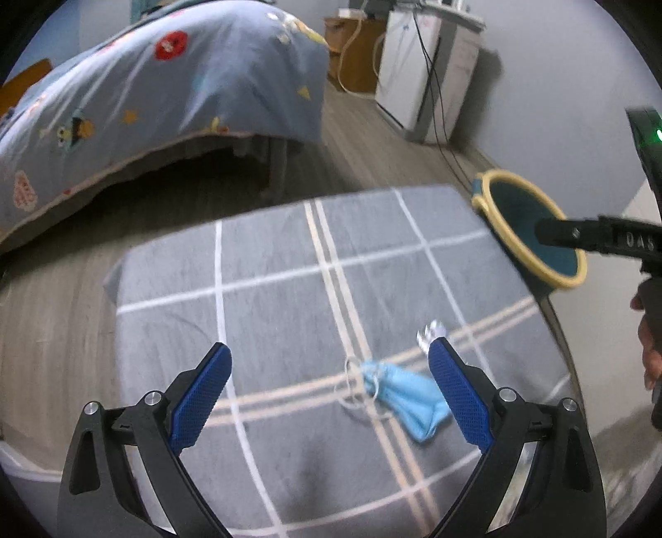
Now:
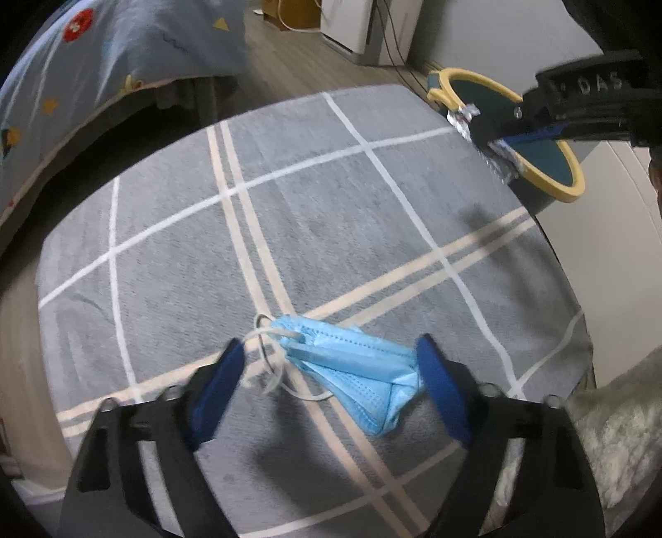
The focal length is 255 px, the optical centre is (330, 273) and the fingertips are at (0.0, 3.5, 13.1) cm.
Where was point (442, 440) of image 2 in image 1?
[462, 450]
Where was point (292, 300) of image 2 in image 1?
[371, 351]
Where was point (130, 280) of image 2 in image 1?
[238, 316]
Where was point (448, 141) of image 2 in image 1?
[482, 243]
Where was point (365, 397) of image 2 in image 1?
[417, 416]
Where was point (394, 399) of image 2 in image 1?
[434, 417]
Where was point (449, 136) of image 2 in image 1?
[483, 238]
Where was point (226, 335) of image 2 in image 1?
[322, 369]
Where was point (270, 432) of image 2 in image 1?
[344, 439]
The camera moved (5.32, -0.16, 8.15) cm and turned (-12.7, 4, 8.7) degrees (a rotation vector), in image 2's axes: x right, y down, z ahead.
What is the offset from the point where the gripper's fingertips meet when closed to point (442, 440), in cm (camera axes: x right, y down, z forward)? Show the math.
Match in image 1: (462, 450)
Lens distortion: too large to triangulate
Depth by eye ~ 13.1 cm
Right of the camera ~ 7.4 cm
Down from the camera ~ 11.2 cm
Offset = (right, down, depth) - fingertips = (7.4, 11.2, 13.1) - (0.0, 3.5, 13.1) = (7.4, 7.7, 0.0) cm
Would the fingertips close on that exact spot? no
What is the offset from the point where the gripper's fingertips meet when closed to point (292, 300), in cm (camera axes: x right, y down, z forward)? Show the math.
Match in image 1: (371, 351)
Lens distortion: small
With the camera's turn undone = (371, 351) rotated by (12.7, -4, -8.7) degrees = (358, 287)
Parallax in x = 358 - 292 = 66 px
Pixels from centre = 358 - 330 = 28 px
Depth = (focal length * move right - pixels from centre * move ahead) / parallax = (255 * 5.32 - 28 * 8.15) / 66 = (1356.6 - 228.2) / 66 = 1128.4 / 66 = 17.1 cm
Right of the camera = (x - centre x) * depth / focal length = (292 - 330) * 17.1 / 255 = -2.5 cm
Down from the camera = (y - centre y) * depth / focal length = (300 - 273) * 17.1 / 255 = 1.8 cm
Offset = (right, down, depth) - fingertips = (-2.5, 1.8, 17.1) - (0.0, 3.5, 13.1) = (-2.5, -1.7, 4.0) cm
Would the fingertips close on that exact spot? no
